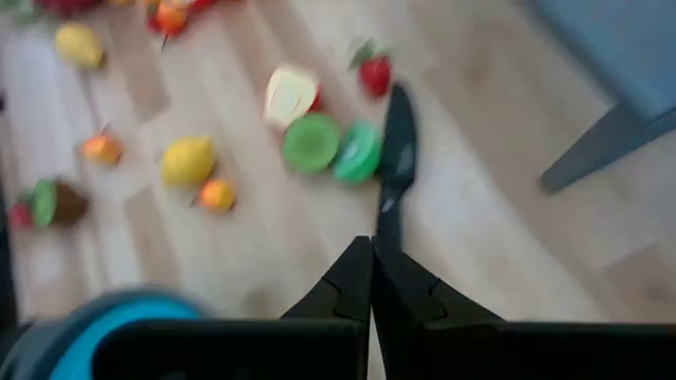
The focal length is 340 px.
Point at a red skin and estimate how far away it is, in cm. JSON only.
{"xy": [376, 68], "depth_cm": 30.0}
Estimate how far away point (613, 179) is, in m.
0.260
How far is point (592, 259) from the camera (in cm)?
25.1
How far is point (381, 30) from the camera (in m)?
0.342
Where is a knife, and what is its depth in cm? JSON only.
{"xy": [397, 157], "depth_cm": 29.0}
